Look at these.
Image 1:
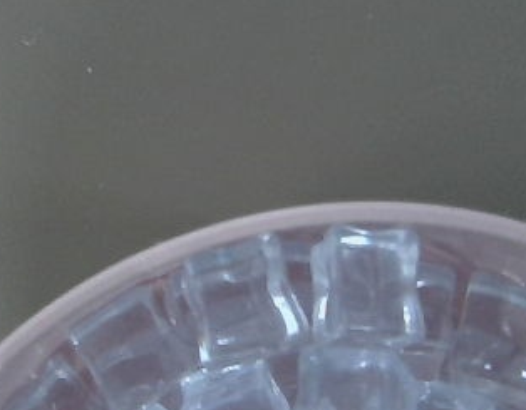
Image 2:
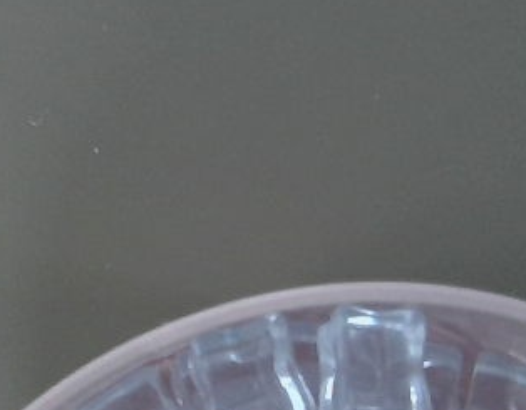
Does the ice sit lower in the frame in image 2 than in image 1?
yes
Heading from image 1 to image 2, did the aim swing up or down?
up
